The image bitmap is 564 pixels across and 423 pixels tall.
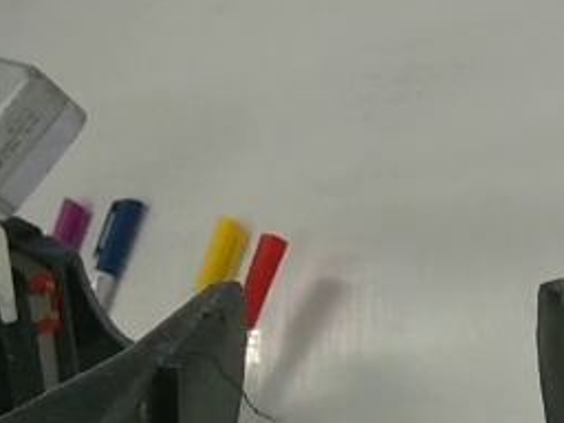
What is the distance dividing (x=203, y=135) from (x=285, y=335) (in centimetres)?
12.8

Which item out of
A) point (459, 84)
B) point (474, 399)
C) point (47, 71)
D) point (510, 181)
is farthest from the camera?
point (47, 71)

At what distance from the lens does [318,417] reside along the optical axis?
0.373 m

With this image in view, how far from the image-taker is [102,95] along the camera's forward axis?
517 millimetres

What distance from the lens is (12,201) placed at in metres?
0.263

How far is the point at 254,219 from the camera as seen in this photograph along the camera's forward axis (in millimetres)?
432

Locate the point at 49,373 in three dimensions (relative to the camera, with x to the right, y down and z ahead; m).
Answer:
(-0.072, 0.051, 0.282)

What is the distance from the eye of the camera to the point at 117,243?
1.493 feet

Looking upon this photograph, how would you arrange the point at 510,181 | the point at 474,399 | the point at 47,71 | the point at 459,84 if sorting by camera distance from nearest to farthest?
1. the point at 474,399
2. the point at 510,181
3. the point at 459,84
4. the point at 47,71

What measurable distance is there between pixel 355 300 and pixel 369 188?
0.183 ft

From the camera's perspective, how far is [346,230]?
405 mm

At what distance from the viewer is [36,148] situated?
10.45 inches

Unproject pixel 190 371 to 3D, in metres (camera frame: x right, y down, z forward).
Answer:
(-0.011, 0.020, 0.113)

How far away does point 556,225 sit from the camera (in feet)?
1.177

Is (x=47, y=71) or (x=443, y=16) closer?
(x=443, y=16)

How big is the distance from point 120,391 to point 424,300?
0.938 feet

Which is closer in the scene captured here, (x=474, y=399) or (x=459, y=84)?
(x=474, y=399)

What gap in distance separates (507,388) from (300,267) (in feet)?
0.378

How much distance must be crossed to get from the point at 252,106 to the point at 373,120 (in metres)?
0.072

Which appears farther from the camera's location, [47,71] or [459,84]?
[47,71]

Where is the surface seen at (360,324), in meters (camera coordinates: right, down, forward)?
(0.035, 0.050, 0.382)

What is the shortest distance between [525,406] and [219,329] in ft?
0.778

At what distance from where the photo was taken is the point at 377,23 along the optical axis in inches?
17.64
